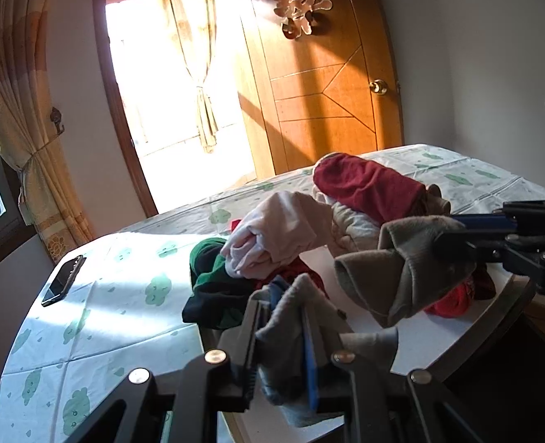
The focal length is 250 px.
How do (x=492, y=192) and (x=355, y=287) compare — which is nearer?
(x=355, y=287)

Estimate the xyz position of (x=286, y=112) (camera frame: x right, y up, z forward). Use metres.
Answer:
(0.064, 0.521, 1.121)

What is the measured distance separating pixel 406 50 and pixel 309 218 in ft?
2.942

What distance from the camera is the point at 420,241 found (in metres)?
0.128

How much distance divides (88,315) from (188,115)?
2257 mm

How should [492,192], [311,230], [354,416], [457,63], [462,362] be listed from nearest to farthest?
1. [354,416]
2. [462,362]
3. [311,230]
4. [492,192]
5. [457,63]

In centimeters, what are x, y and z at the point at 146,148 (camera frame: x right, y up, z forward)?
(-111.3, 66.6, 198.6)

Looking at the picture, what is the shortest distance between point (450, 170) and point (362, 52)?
0.594 metres

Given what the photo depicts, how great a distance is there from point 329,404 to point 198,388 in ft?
0.126

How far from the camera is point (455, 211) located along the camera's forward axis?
1.026ft

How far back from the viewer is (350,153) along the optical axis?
1.010 metres

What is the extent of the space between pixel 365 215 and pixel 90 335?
33.4cm

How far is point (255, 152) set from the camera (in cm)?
140.5

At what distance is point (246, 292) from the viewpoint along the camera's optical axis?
0.601ft

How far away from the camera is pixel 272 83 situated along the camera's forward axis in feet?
3.568

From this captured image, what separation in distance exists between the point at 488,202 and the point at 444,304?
30.2cm

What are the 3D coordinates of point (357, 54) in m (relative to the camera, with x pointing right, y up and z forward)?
(0.309, 0.638, 0.758)

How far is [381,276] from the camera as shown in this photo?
129 millimetres

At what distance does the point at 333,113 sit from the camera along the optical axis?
3.187 feet

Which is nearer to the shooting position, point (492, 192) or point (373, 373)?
point (373, 373)

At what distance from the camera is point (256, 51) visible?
103.8cm

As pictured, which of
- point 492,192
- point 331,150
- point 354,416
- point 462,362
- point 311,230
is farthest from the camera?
point 331,150
